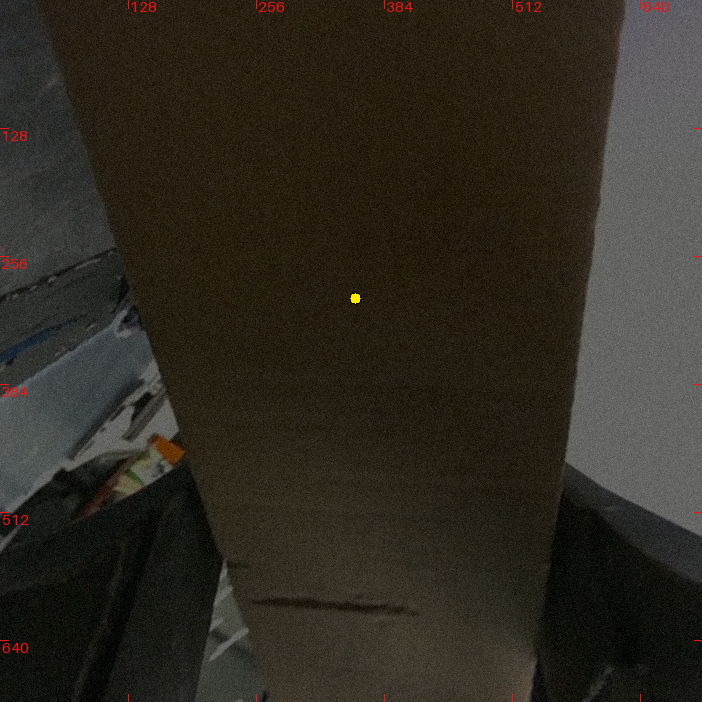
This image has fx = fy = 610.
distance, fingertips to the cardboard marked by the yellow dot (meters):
0.08
